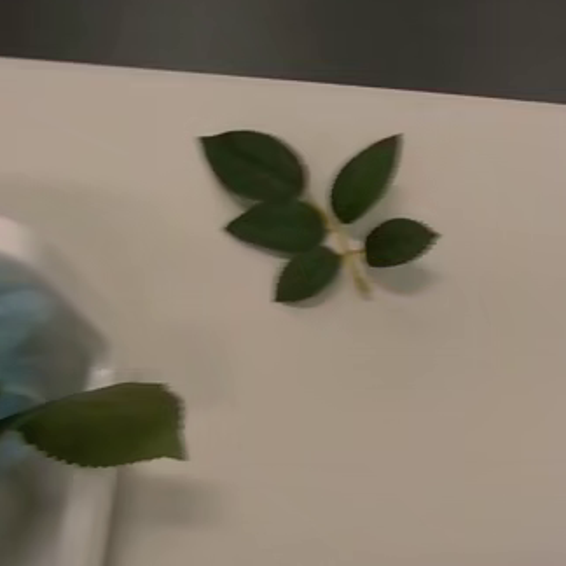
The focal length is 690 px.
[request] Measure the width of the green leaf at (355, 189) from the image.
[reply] 3 cm
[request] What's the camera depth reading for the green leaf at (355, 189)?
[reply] 42 cm
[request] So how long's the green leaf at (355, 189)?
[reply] 6 cm
